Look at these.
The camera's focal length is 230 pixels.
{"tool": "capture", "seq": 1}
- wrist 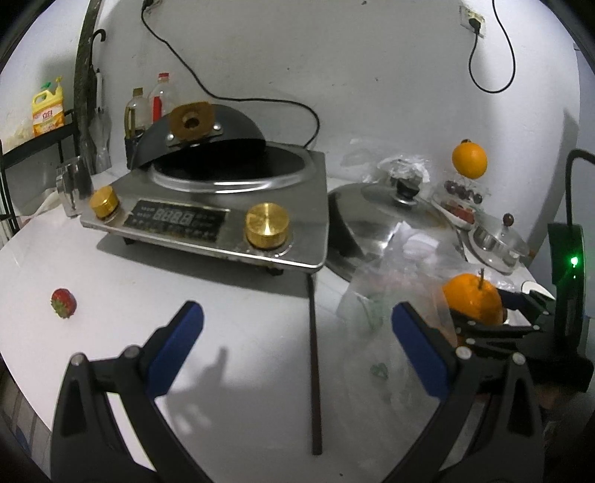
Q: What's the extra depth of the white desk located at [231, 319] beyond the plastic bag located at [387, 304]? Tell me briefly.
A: 1.9 inches farther.
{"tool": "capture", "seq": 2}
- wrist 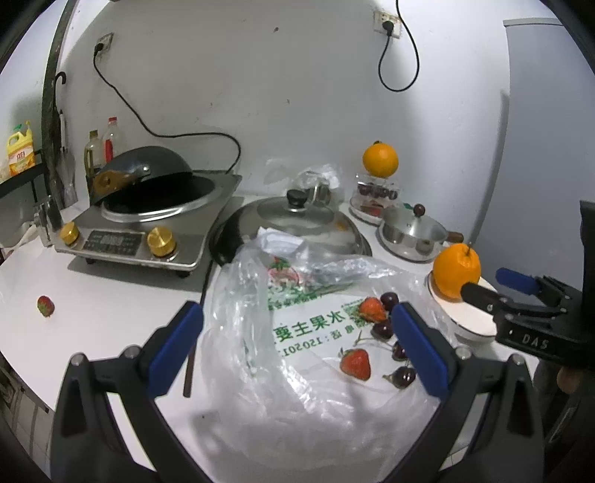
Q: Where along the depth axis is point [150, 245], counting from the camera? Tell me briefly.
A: The depth is 9.9 inches.
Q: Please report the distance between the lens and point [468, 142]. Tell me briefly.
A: Maybe 23.8 inches.
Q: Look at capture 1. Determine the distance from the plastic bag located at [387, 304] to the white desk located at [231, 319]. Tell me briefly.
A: Around 5.8 inches, point to point.
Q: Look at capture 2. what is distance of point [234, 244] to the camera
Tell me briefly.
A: 15.0 inches or so.
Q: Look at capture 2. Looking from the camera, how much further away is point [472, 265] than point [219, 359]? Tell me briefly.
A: Approximately 2.9 inches.
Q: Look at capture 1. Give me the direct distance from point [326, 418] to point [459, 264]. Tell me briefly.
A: It's about 9.0 inches.
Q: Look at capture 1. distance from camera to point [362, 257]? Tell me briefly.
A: I'd estimate 11.0 inches.
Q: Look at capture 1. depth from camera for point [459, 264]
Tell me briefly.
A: It's about 9.1 inches away.
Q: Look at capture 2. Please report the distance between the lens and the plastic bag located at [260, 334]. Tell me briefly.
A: Roughly 8.0 inches.
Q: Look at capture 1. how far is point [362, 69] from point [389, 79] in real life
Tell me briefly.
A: Looks like 2.9 inches.
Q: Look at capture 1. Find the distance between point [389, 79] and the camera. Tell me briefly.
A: I'd say 17.4 inches.
